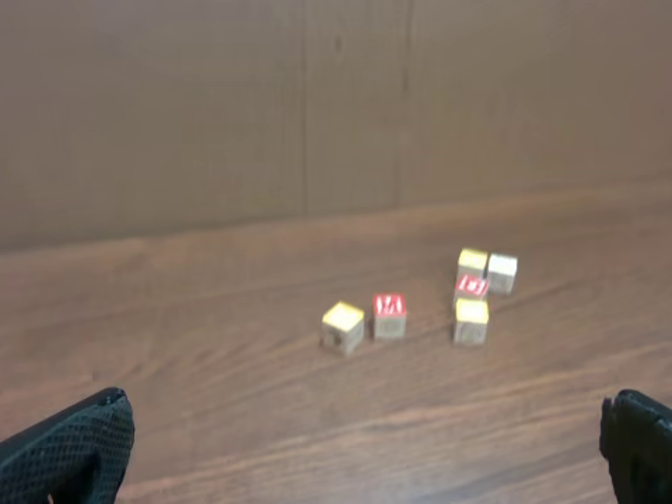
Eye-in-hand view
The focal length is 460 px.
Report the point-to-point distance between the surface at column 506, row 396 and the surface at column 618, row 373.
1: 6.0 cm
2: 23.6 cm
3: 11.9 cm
3: 11.9 cm

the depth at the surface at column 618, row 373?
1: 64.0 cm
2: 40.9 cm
2: 40.9 cm

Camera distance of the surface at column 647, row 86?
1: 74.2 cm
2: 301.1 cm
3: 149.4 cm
1: 74.2 cm

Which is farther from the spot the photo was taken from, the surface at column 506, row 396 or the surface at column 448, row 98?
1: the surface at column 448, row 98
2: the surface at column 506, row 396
1: the surface at column 448, row 98

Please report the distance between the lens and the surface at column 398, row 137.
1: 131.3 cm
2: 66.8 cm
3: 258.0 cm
2: 66.8 cm

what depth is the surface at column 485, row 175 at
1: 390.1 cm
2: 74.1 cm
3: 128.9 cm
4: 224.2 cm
2: 74.1 cm

